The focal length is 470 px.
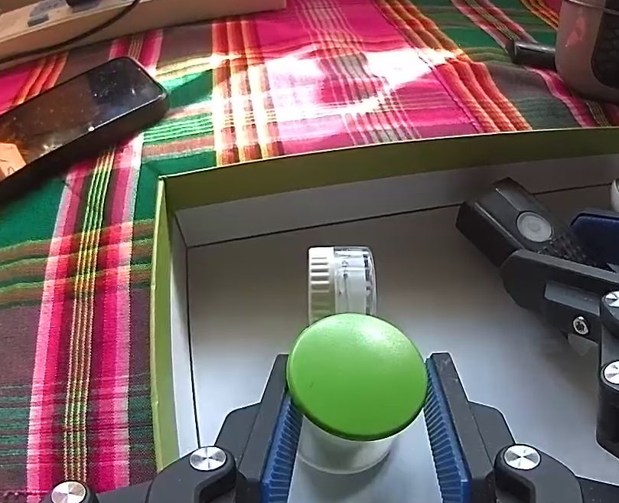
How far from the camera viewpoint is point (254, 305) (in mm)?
157

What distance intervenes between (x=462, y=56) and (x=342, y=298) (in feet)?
0.706

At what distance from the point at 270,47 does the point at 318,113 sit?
0.262 feet

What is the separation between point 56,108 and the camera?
0.744 feet

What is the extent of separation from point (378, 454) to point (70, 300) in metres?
0.123

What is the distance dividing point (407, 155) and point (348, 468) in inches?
4.05

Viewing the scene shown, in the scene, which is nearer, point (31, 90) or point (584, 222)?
point (584, 222)

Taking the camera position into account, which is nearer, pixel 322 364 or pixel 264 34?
pixel 322 364

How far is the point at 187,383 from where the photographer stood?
13.3 cm

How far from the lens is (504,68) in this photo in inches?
10.13

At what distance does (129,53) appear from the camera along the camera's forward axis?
0.288 meters

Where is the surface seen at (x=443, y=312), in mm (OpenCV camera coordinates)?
(45, 21, 153)

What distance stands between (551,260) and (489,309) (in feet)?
0.106

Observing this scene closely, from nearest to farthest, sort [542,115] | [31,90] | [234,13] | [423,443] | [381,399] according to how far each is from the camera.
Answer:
1. [381,399]
2. [423,443]
3. [542,115]
4. [31,90]
5. [234,13]

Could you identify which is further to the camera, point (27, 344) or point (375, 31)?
point (375, 31)

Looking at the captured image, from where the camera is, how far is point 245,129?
0.219 meters

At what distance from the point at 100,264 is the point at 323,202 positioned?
9.0 cm

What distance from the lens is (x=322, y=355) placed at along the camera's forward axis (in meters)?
0.104

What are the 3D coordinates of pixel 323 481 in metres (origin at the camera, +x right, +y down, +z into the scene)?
(0.003, 0.063, 0.119)

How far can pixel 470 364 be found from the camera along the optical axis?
0.141 meters

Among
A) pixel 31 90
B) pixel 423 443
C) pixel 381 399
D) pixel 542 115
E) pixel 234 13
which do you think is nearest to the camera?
pixel 381 399

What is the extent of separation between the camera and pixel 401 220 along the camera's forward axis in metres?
0.177

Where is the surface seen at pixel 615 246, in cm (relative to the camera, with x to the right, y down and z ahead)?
(10.3, -0.2, 13.5)
